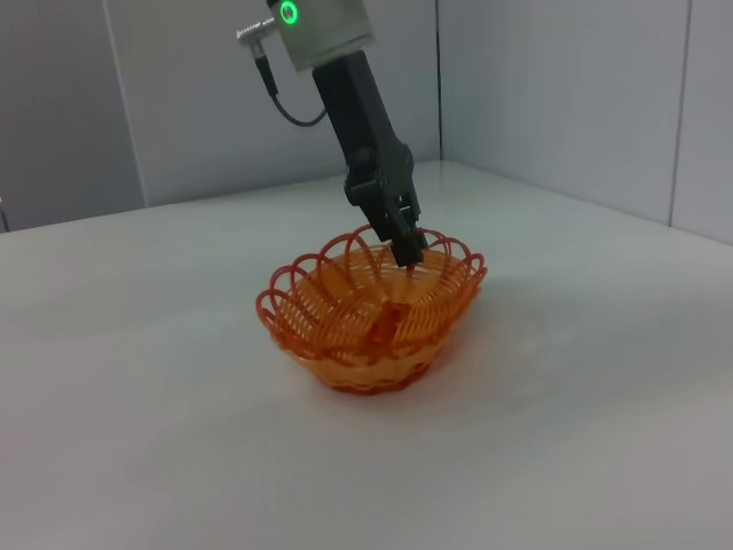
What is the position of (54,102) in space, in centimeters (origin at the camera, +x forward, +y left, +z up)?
(92.5, 42.2, 23.0)

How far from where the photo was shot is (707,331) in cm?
42.8

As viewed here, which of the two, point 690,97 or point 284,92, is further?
point 284,92

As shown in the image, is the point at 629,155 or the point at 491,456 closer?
the point at 491,456

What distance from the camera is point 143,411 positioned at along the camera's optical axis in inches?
15.14

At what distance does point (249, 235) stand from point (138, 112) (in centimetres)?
23.7

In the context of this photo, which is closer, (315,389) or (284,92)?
(315,389)

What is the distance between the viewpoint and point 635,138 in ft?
2.098

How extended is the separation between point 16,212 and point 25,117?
133 millimetres

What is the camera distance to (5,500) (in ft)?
1.048

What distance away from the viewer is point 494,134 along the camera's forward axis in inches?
33.12

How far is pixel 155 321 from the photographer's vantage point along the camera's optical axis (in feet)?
1.644

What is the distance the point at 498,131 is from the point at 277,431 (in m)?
0.572

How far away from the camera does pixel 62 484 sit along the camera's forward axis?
328mm

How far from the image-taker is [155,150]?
32.32 inches

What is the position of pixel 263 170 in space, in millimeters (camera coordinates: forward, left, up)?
(875, 139, 134)

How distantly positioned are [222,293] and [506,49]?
45.1 centimetres
